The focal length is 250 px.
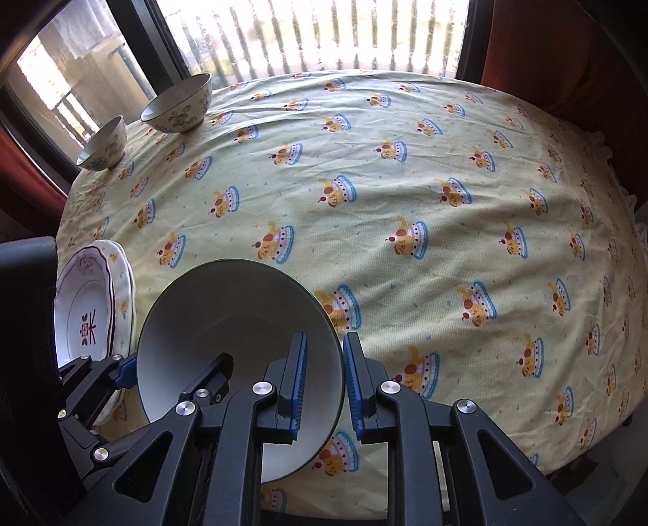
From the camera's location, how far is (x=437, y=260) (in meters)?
0.192

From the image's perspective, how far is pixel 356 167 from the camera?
0.234 metres

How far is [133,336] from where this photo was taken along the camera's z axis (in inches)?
6.27

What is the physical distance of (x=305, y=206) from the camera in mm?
222

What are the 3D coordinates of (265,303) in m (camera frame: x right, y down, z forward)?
(-0.031, 0.014, 0.135)

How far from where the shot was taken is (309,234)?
8.39 inches

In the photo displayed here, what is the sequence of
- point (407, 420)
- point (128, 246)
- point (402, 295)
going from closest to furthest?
point (407, 420), point (402, 295), point (128, 246)

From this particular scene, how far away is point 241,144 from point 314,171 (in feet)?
0.371

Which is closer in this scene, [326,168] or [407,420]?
[407,420]

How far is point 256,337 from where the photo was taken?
13.9 cm

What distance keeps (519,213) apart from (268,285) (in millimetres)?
254

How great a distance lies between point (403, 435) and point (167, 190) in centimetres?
32.4

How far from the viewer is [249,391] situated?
0.075 m

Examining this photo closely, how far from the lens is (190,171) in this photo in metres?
0.257

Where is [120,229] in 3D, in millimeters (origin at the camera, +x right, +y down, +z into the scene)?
(-266, -64, 245)

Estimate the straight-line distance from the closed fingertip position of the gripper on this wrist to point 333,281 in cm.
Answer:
7.4

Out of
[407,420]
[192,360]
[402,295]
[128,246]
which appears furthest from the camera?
[128,246]

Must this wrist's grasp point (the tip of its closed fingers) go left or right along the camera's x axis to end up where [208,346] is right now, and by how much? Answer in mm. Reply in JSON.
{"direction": "left", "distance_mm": 71}

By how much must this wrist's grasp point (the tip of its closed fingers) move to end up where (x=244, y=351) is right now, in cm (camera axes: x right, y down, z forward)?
(-4.8, 0.8, 1.0)

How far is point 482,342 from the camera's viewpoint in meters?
0.165

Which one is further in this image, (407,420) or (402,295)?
(402,295)

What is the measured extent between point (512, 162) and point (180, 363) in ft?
1.291

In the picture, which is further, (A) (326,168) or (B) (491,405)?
(A) (326,168)

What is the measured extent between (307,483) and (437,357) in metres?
0.140

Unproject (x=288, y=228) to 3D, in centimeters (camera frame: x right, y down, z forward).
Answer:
(-3.0, -4.4, 21.6)

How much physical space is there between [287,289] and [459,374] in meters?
0.145

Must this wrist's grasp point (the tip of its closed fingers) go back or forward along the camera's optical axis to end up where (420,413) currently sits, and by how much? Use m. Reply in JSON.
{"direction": "back", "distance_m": 0.064}
